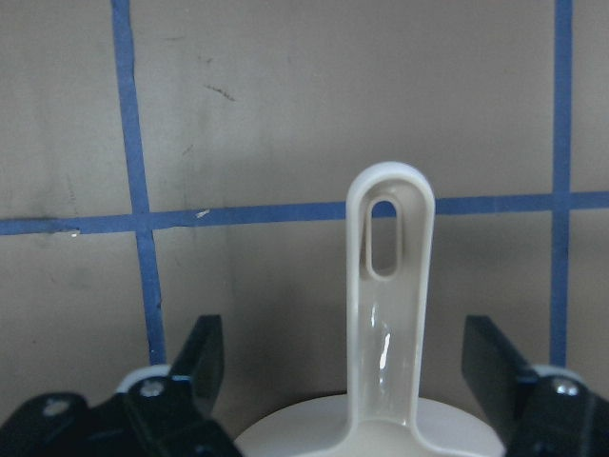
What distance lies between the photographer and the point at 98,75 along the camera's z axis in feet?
0.784

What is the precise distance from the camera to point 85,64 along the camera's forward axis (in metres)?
0.238

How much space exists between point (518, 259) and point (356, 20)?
0.157 meters

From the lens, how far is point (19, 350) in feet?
0.844

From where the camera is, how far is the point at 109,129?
0.794 feet

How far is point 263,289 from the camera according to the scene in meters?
0.250

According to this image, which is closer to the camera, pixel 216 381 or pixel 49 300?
pixel 216 381

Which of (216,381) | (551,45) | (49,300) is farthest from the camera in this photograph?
(49,300)

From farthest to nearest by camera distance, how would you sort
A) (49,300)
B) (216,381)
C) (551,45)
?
(49,300) > (551,45) > (216,381)

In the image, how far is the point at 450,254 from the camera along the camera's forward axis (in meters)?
0.246

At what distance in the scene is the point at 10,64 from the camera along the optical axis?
24.0cm

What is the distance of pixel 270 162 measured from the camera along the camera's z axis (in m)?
0.242

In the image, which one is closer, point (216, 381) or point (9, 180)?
point (216, 381)

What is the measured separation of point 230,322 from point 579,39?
24.4 cm

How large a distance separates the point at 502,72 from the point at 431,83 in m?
0.038

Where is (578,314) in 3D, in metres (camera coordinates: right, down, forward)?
(0.152, 0.049, 0.248)

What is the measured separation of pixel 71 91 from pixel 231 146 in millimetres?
92

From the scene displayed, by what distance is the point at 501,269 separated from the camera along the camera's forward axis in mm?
246

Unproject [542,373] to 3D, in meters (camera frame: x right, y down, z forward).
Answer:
(0.057, 0.036, 0.107)

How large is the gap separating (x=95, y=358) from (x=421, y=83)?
241mm

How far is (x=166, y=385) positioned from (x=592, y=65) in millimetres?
258

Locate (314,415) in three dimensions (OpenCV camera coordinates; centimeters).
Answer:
(0.3, 10.8, 25.3)

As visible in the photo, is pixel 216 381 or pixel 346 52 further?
pixel 346 52
